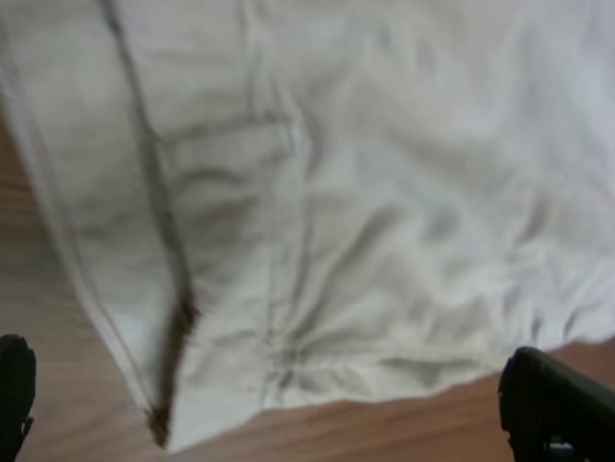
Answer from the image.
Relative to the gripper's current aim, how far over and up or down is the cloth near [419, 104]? right: 6.7 cm, then up: 0.9 cm
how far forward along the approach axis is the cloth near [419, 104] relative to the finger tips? 14.5 cm
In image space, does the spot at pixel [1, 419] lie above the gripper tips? no
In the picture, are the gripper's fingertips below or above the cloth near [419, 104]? below
